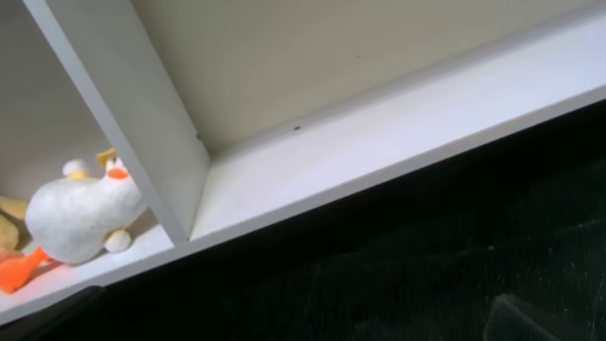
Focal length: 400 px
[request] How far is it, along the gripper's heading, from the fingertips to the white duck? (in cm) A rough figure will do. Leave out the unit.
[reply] 21
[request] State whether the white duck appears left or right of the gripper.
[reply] left
